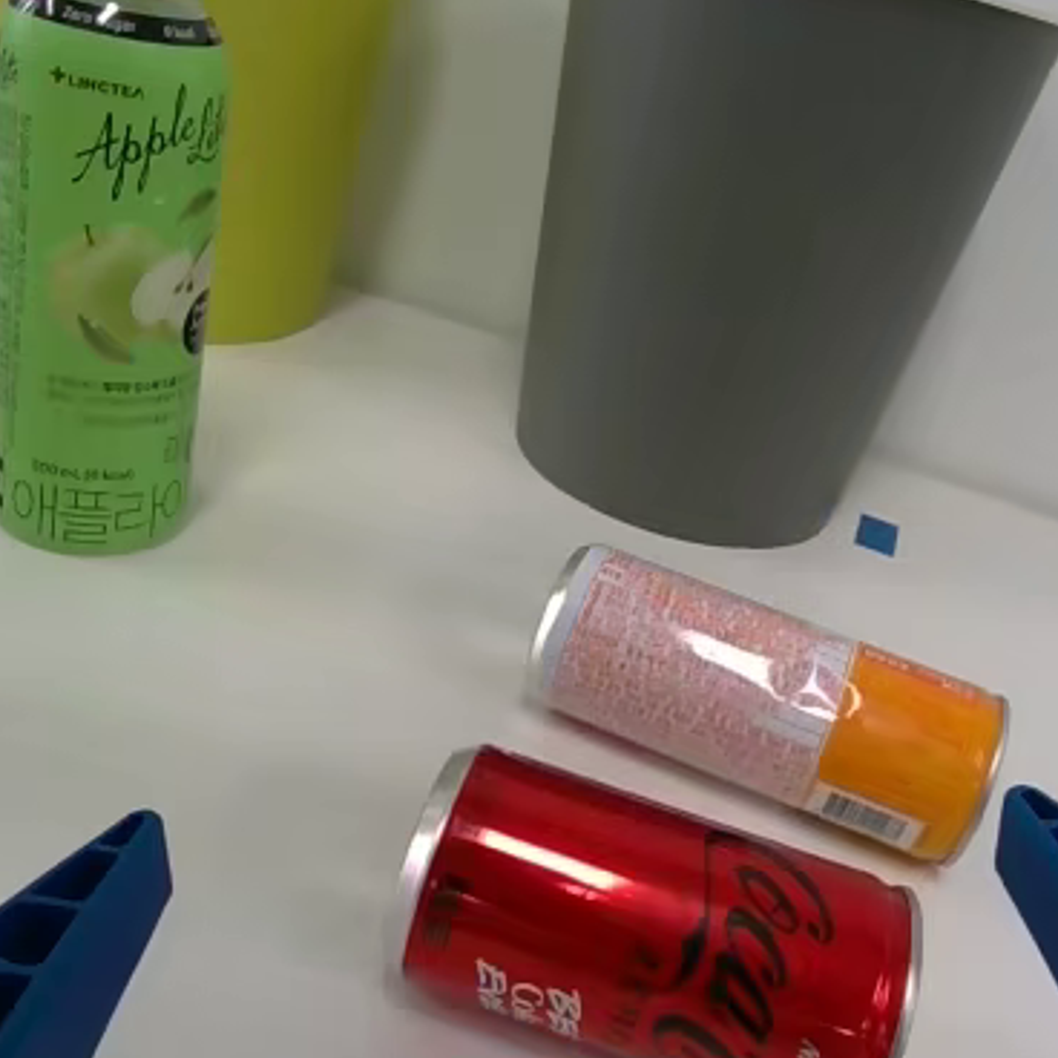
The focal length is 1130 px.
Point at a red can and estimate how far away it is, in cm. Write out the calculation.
Pixel: (659, 935)
Endpoints: (406, 855), (910, 1026)
Apparent size = √((910 - 406)² + (1026 - 855)²) = 532 px
Real size ≈ 10.5 cm
Distance = focal length × real size / apparent size = 1130 × 10.5 / 532 = 22.3 cm
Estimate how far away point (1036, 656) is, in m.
0.462
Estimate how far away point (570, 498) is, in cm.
49.0
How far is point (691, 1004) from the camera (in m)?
0.222
